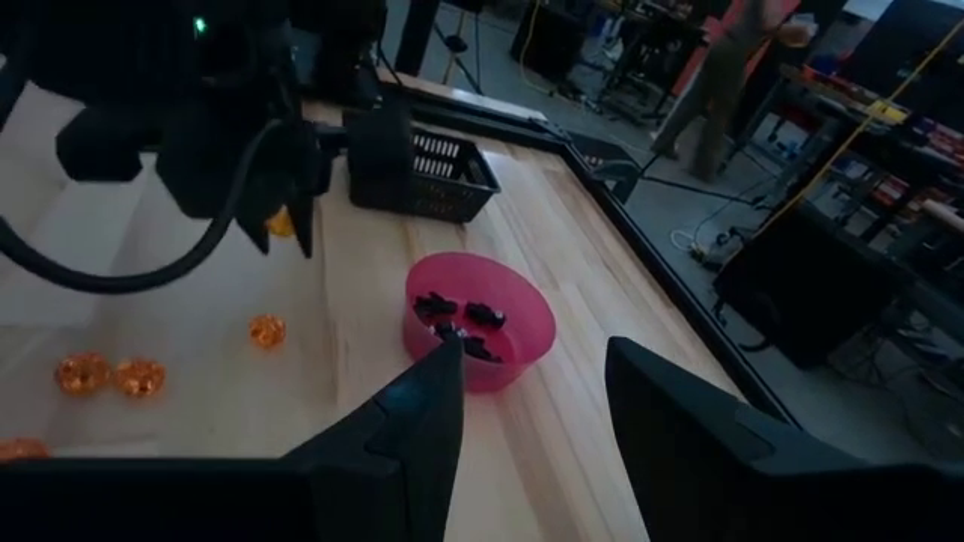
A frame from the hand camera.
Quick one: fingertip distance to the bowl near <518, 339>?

30.0 cm

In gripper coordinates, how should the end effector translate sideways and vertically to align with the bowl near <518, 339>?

1.5 cm to the right, then 13.9 cm down

